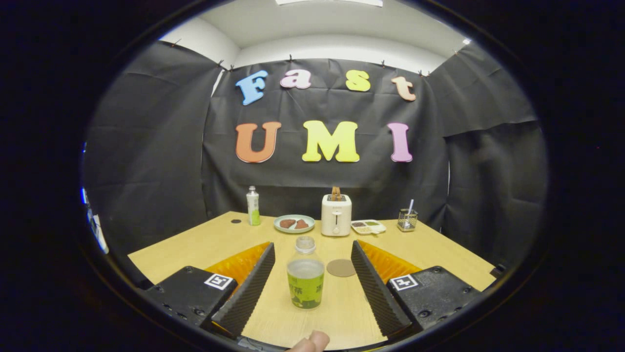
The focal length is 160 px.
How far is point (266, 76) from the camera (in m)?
0.92
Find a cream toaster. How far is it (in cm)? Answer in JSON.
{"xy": [335, 208], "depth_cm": 57.7}
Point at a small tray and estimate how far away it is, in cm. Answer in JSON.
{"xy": [365, 226], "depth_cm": 66.2}
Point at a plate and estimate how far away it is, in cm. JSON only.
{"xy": [294, 216], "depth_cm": 77.6}
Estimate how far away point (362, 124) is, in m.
0.91
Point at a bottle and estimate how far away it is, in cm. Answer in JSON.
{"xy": [309, 275], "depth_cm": 17.2}
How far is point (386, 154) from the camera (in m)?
0.88
